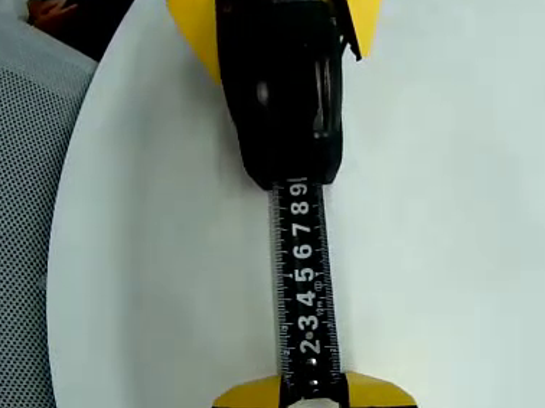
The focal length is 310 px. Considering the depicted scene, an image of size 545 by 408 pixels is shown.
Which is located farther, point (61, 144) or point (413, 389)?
point (61, 144)

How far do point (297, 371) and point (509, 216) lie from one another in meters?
0.130

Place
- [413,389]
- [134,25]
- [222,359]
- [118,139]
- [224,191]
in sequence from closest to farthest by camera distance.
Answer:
[413,389] < [222,359] < [224,191] < [118,139] < [134,25]

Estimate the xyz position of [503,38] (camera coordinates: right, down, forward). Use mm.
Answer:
(179, -144, 168)

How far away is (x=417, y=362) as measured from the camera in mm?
110

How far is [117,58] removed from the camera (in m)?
0.232

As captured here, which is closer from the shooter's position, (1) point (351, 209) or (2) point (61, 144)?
(1) point (351, 209)

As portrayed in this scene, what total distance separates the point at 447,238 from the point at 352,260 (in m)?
0.048

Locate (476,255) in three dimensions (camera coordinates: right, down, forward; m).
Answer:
(0.097, 0.023, 0.121)

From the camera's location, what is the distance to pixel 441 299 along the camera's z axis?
11.8 cm

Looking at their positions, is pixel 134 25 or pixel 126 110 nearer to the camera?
pixel 126 110

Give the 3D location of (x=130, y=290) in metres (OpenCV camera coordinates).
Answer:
(-0.079, 0.044, 0.149)

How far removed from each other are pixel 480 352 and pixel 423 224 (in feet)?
0.228

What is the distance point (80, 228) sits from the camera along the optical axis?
17.2cm

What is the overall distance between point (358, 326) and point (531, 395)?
0.105 m

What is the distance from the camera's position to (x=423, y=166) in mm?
142

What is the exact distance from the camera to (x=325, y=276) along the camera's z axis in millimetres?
120

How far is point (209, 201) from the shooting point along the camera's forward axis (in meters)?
0.158

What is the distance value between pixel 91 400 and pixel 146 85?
214 mm

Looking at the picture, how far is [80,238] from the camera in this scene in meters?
0.169

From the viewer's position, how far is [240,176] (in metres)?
0.159

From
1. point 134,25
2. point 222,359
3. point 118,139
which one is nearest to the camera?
point 222,359

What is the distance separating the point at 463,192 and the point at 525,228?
0.042 metres
